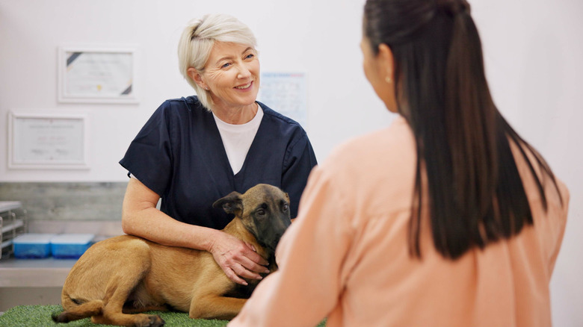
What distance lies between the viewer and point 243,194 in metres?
1.80

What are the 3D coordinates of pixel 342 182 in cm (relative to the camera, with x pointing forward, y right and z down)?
(67, 8, 3)

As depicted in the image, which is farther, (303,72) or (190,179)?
(303,72)

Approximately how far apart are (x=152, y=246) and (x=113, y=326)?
0.37m

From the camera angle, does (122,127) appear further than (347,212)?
Yes

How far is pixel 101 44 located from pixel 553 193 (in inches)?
124

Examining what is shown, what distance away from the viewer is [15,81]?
125 inches

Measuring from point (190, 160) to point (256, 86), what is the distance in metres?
0.39

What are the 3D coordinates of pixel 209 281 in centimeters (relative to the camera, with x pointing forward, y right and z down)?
(168, -30, 44)

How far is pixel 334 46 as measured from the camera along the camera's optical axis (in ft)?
10.8

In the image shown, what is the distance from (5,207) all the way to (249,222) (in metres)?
2.09

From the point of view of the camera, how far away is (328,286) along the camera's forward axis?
71 centimetres

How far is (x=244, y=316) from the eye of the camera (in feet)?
2.68

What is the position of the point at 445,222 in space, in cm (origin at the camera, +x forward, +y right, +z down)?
(66, 22, 9)

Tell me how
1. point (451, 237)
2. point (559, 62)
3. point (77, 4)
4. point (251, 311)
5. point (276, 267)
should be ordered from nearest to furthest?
point (451, 237) → point (251, 311) → point (559, 62) → point (276, 267) → point (77, 4)

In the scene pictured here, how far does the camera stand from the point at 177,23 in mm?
3246

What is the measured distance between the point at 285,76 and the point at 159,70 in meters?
0.90

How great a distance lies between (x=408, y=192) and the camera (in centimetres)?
66

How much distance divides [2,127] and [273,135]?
7.81ft

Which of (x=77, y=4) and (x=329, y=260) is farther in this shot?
(x=77, y=4)

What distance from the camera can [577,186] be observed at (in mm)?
1355

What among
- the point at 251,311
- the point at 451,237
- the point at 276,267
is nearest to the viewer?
the point at 451,237

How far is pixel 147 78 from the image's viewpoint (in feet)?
10.6
